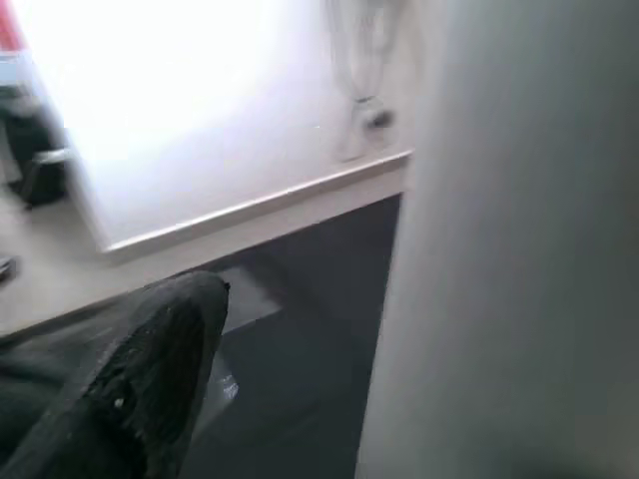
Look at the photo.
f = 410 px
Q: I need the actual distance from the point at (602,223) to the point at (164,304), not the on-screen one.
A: 7.0 centimetres.
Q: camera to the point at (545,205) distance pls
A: 3.6 centimetres.
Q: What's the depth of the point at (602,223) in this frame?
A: 3.5 centimetres.
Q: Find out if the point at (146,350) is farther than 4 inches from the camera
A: No.
